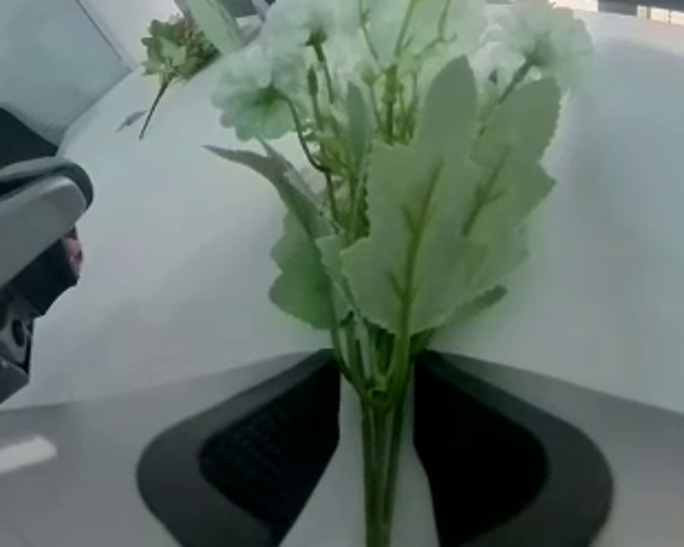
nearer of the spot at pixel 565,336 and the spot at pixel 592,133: the spot at pixel 565,336
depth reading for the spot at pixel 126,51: 971 millimetres
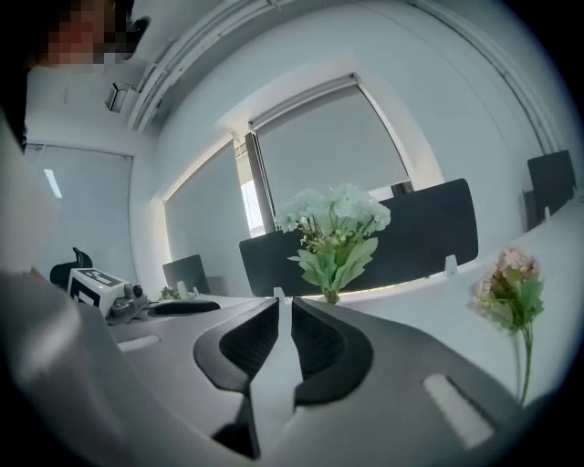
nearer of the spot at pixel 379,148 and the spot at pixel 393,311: the spot at pixel 393,311
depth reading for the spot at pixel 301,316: 88 millimetres
